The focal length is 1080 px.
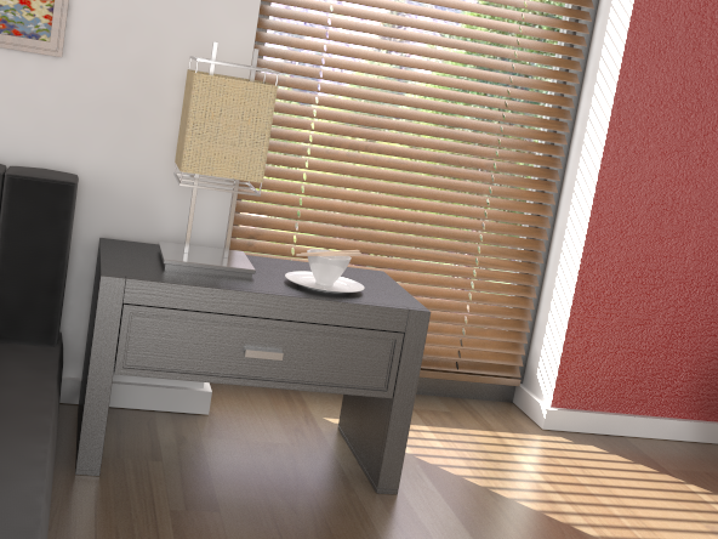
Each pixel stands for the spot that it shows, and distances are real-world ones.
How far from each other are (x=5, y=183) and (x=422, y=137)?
118cm

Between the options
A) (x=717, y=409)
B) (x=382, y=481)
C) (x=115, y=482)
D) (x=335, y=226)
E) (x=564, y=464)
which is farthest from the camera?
(x=717, y=409)

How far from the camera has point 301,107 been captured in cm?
290

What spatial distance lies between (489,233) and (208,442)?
1069 mm

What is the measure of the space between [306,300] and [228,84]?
48 cm

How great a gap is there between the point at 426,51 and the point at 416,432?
1031 mm

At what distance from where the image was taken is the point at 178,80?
2.53 meters

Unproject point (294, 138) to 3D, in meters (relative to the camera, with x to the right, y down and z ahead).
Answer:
(-0.18, -0.35, 2.90)

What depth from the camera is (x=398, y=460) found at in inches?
93.8

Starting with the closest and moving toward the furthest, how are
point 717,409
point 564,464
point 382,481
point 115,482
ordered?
point 115,482
point 382,481
point 564,464
point 717,409

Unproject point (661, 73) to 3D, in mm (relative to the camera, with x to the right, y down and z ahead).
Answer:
(823, -533, 2920)

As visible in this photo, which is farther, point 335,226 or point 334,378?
point 335,226

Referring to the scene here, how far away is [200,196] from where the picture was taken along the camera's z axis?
2599 mm

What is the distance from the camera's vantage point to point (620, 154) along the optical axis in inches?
116

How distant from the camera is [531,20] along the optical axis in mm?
2983

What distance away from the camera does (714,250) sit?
3078mm

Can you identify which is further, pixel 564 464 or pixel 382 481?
pixel 564 464

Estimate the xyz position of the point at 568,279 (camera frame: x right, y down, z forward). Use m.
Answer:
(0.59, 0.03, 3.04)

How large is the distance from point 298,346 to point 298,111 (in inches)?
33.4

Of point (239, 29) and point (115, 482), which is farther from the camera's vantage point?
point (239, 29)

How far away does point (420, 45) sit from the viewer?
2990 mm

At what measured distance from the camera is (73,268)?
2565 mm

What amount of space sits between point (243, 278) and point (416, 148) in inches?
35.5
